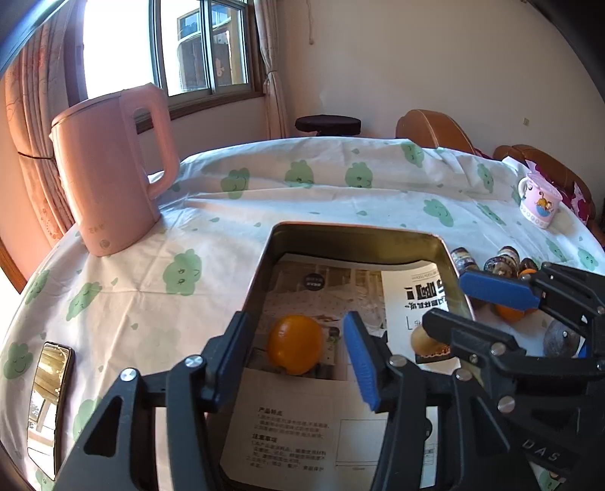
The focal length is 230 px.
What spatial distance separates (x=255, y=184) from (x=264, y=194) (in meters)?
0.027

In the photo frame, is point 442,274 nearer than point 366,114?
Yes

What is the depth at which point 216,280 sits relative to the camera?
0.212 meters

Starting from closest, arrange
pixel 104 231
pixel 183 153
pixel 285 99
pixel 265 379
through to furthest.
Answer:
pixel 265 379, pixel 104 231, pixel 183 153, pixel 285 99

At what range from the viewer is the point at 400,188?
33.4cm

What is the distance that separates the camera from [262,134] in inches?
78.28

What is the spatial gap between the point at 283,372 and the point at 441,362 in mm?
115

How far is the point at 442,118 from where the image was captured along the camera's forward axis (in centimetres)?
105.0

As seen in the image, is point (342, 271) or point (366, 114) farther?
point (366, 114)

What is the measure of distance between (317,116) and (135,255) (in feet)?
7.365

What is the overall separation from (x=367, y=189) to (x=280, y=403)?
29.8 cm

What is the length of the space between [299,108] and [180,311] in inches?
99.98

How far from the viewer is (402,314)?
170 millimetres

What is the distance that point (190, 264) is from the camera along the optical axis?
8.97 inches

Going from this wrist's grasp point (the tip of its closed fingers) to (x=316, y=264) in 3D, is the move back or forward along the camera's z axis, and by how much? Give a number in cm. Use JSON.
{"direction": "forward", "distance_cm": 8.3}

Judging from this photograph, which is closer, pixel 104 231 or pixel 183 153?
pixel 104 231

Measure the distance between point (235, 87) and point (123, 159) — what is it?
1885mm

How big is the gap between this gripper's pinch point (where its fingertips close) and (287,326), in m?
0.008

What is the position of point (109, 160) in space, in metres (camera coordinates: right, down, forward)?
(-0.234, -0.123, 0.201)

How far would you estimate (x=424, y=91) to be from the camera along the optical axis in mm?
1583

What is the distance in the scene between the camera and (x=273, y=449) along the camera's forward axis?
0.103m

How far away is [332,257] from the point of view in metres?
0.217

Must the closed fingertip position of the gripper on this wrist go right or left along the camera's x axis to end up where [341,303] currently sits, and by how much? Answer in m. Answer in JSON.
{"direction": "right", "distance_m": 0.038}

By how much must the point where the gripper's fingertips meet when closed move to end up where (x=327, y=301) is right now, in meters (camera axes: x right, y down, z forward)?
(0.026, 0.001, 0.056)

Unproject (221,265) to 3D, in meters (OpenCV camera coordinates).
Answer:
(-0.075, 0.008, 0.226)

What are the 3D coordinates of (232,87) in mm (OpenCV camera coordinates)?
(-528, -1421, 1496)

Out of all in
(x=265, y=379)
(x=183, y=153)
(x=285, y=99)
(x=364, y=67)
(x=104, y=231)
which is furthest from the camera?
(x=285, y=99)
